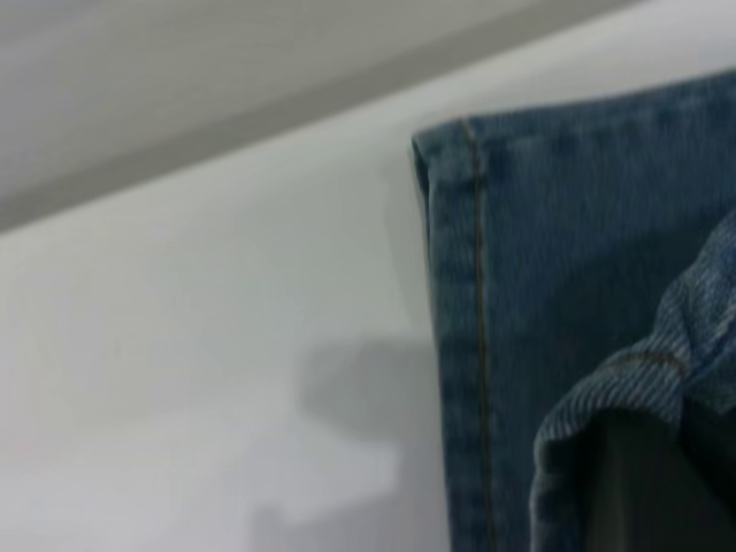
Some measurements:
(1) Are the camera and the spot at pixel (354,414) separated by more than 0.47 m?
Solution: no
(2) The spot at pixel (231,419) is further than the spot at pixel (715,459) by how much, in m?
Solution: Roughly 0.149 m farther from the camera.
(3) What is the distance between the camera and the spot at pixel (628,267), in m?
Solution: I'd estimate 0.245 m.
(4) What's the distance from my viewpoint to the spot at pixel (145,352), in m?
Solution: Depth: 0.257 m.
